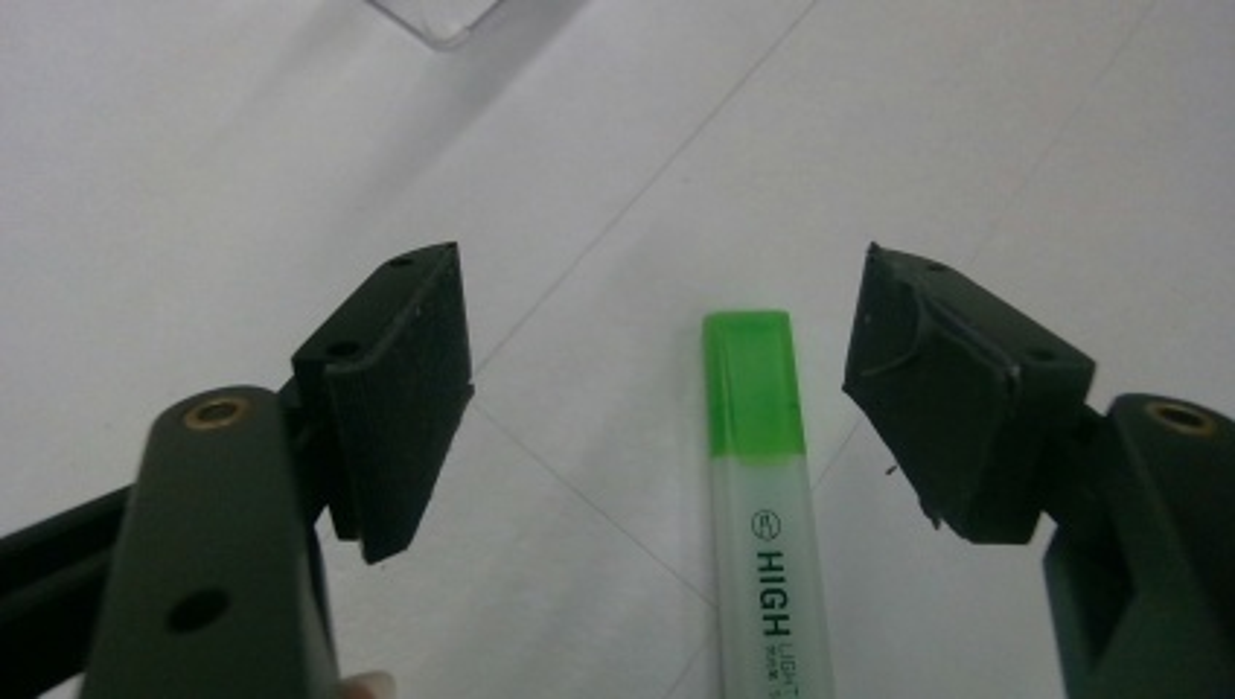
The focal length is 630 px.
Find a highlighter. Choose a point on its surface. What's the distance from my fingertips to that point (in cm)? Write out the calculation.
Where the fingertips would meet: pixel (645, 322), depth ≈ 10.8 cm
Highlighter: pixel (758, 493), depth ≈ 15.6 cm
Ahead = object depth − fingertip depth = 15.6 − 10.8 = 4.8 cm
Right of the fingertips ≈ 3.0 cm
Down from the fingertips ≈ 4.0 cm
Straight-line distance = √(ahead² + right² + down²) = √(4.8² + 3.0² + 4.0²) = 6.9 cm
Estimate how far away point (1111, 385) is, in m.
0.18
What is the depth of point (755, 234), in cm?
19.4
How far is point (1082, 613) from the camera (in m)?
0.07
